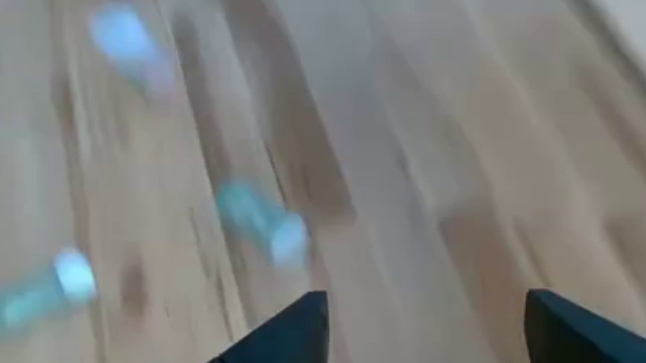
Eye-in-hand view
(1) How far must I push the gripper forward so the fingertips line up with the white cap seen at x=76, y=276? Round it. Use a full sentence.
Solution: Looking down the gripper's axis, the fingertips are behind the white cap seen at x=76, y=276 by 8 inches.
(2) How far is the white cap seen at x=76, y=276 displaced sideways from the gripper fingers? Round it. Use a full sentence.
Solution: To be in line with the white cap seen at x=76, y=276, the fingertips should slide 8 inches to the left.
